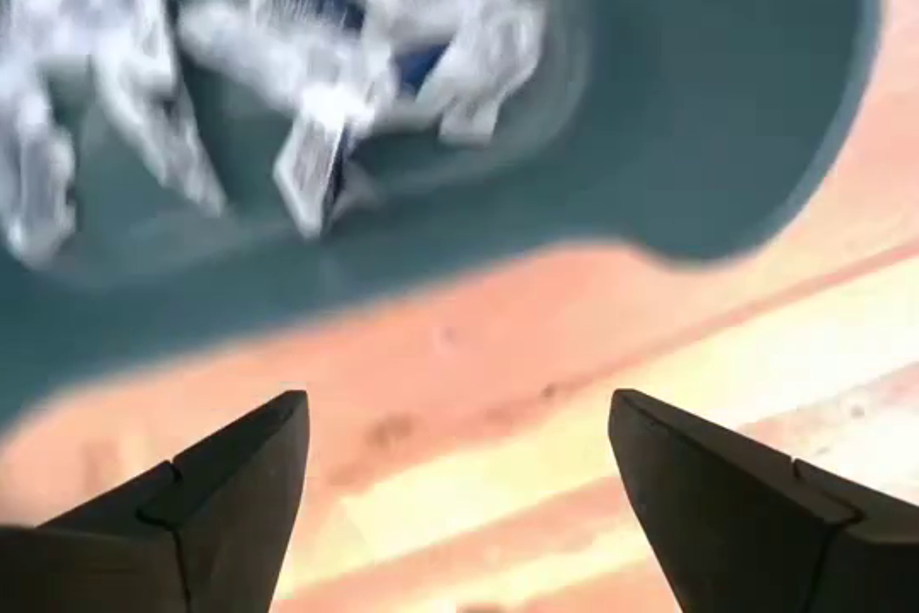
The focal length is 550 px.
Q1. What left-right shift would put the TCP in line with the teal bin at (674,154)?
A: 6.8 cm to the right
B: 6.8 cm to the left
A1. A

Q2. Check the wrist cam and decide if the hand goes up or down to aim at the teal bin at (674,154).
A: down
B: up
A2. B

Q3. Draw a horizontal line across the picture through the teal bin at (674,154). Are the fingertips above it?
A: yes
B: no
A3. B

